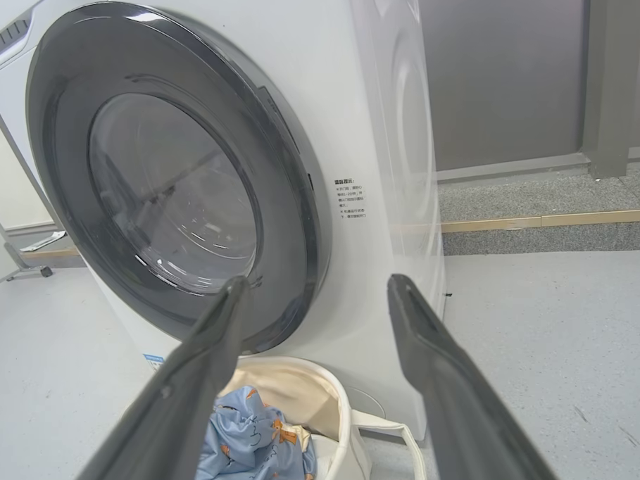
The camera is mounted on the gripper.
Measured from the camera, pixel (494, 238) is 1013 mm away.
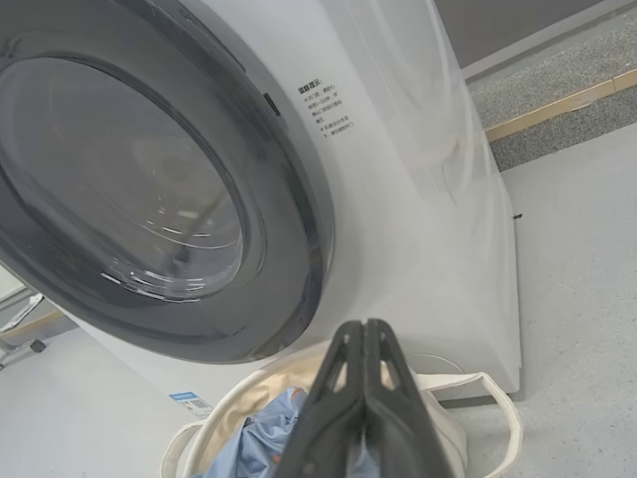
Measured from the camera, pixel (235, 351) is 579 mm away.
